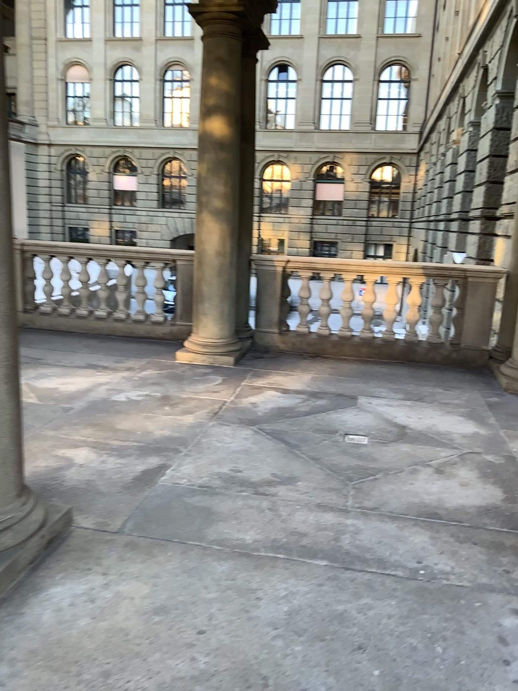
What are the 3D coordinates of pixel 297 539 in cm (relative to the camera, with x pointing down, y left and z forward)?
(85, -17, 257)

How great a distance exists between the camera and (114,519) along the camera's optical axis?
265 cm

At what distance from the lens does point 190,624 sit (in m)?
2.01

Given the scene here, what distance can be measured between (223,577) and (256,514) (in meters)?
0.52

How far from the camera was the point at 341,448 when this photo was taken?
3.62 metres

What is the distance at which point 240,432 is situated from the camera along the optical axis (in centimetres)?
383

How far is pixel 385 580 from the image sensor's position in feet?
7.51

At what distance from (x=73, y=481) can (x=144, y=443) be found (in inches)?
24.4

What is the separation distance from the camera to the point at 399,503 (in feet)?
9.60

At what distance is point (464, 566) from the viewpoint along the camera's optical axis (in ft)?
7.90

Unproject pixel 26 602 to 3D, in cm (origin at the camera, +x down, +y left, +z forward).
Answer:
(92, 83, 209)

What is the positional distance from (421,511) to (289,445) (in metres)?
1.01

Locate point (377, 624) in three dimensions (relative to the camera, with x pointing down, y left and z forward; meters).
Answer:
(0.97, -0.41, 2.04)

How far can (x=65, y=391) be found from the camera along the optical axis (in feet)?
14.6

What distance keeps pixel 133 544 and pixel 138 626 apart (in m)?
0.51

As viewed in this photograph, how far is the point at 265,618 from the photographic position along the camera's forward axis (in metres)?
2.05

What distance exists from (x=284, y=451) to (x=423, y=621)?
5.18ft

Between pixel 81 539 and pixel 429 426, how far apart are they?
8.25ft
